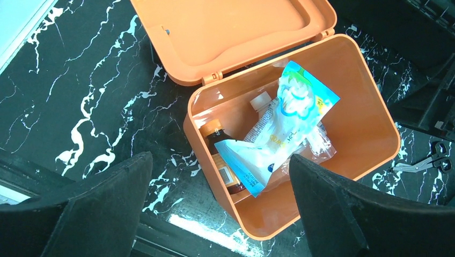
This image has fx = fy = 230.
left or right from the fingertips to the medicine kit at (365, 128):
right
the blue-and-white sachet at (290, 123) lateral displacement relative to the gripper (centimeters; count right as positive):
8
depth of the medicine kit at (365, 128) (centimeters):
30
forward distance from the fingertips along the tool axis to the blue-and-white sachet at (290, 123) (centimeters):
10
